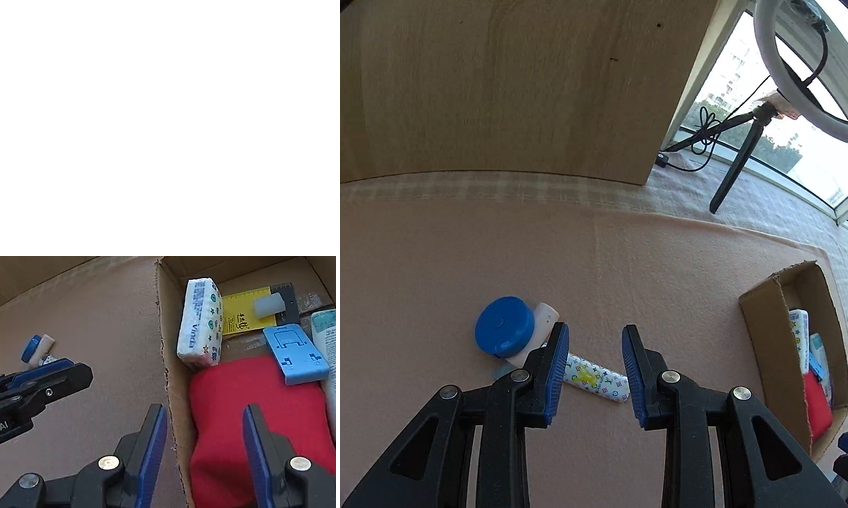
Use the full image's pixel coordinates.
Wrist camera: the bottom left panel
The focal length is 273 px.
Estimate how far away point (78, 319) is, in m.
0.391
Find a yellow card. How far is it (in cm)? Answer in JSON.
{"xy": [243, 311], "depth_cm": 27.9}
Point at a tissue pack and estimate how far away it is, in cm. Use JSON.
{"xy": [199, 322], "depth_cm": 22.6}
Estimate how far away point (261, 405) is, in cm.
18.5
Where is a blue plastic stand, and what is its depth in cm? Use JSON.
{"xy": [295, 355], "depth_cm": 21.1}
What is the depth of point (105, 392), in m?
0.302
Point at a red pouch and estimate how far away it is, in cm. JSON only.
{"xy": [224, 425], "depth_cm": 17.8}
